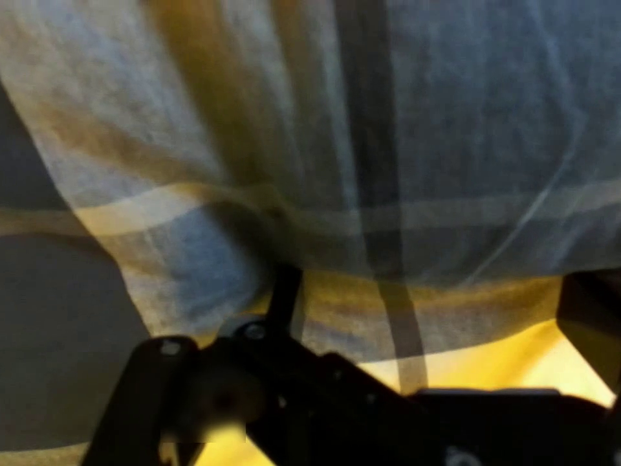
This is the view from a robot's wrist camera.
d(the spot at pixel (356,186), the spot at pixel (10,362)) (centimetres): 12.5
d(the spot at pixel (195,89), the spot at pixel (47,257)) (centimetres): 6.7
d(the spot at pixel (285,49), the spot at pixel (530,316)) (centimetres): 12.2
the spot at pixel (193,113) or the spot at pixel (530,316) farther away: spot at pixel (530,316)
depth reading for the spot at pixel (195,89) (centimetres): 10.7
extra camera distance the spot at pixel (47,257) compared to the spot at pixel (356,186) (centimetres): 2.4
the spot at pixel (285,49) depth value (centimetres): 9.3
